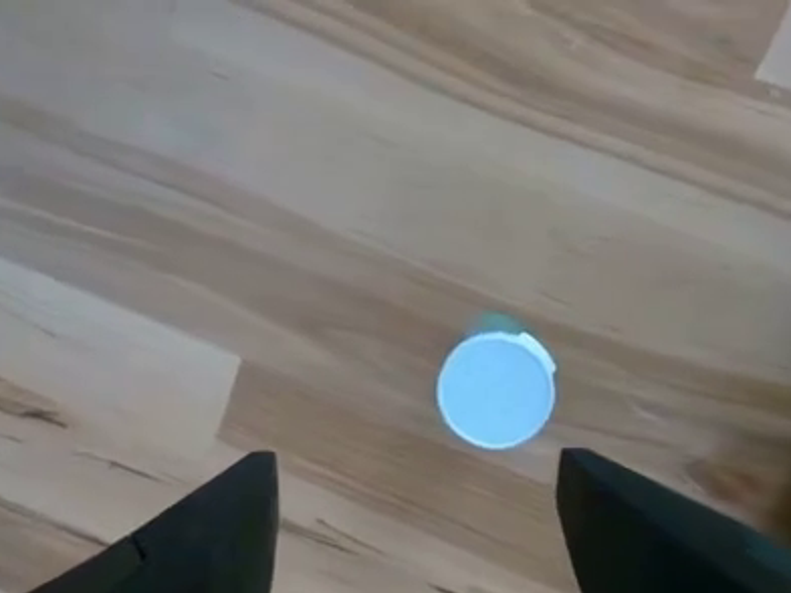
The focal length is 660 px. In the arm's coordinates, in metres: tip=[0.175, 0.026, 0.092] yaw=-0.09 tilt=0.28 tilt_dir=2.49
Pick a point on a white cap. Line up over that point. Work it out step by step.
White cap: pixel (499, 370)
Spot straight below the gripper: (458, 406)
Gap right in the image: about 0.008 m
Gap up in the image: about 0.009 m
Image right, in the arm's axes = (cos(yaw), sin(yaw)) = (cos(-0.09), sin(-0.09)) = (0.996, -0.090)
Image up, in the arm's axes = (-sin(yaw), cos(yaw)) = (0.090, 0.996)
Move = gap right * image right + gap up * image up = 0.008 * (0.996, -0.090) + 0.009 * (0.090, 0.996) = (0.009, 0.008) m
New position = tip + move = (0.175, 0.026) + (0.009, 0.008) = (0.184, 0.034) m
Distance to move = sqrt(0.009^2 + 0.008^2) = 0.012 m
Lined up to begin with (within 0.02 m)? 0.012 < 0.02, so yes
